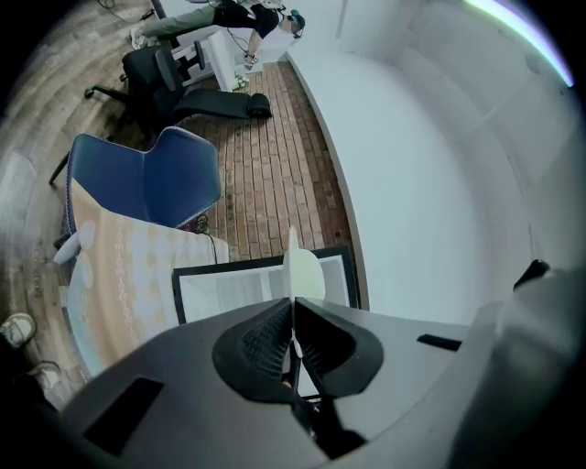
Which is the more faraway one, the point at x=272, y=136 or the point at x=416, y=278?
point at x=272, y=136

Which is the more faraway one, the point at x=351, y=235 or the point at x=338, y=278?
point at x=351, y=235

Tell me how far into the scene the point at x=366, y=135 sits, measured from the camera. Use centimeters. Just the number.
67.3

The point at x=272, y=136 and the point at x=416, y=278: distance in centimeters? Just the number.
121.0

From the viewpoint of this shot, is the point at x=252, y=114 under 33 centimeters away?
no

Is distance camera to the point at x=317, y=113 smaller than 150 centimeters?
yes

